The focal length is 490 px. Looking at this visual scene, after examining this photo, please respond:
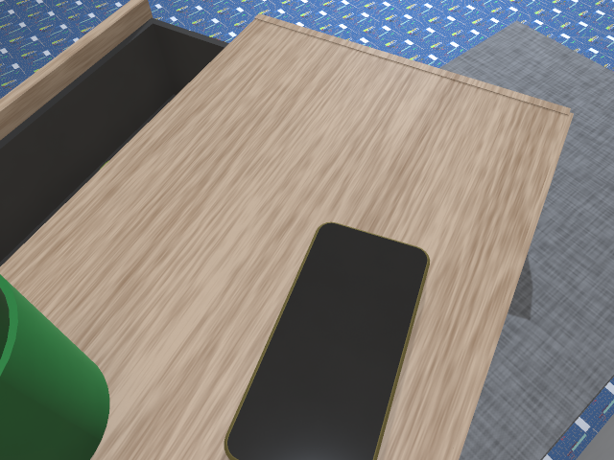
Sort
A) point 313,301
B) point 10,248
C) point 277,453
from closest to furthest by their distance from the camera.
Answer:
point 277,453 → point 313,301 → point 10,248

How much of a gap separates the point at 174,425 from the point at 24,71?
2.515 m

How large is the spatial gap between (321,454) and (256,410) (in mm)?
39

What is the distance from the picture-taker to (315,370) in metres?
0.264

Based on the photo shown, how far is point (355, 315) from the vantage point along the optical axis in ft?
0.926

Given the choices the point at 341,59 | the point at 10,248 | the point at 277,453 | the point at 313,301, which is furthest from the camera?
the point at 10,248

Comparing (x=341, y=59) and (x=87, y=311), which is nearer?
(x=87, y=311)

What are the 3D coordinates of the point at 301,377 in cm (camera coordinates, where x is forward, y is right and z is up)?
(26.2, -0.3, -7.9)

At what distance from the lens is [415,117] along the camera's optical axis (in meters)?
0.387

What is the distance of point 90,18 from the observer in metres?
2.515

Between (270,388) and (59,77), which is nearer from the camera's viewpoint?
(270,388)

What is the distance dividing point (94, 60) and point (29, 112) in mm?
84

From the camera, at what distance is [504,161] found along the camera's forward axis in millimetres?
360

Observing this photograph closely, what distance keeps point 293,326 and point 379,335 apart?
0.049 m

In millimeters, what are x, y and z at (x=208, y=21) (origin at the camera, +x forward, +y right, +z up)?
(2489, -498, 1057)

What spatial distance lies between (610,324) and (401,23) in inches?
82.95

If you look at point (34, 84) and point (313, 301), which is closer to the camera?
point (313, 301)

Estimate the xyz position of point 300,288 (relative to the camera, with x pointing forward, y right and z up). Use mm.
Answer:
(293, -4, -35)

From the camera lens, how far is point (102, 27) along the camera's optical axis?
0.479m

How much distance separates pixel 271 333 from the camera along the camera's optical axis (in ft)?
0.912

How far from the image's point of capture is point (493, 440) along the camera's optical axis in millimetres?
623

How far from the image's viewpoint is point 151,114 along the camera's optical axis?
575 millimetres

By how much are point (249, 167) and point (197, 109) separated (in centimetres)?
7.8
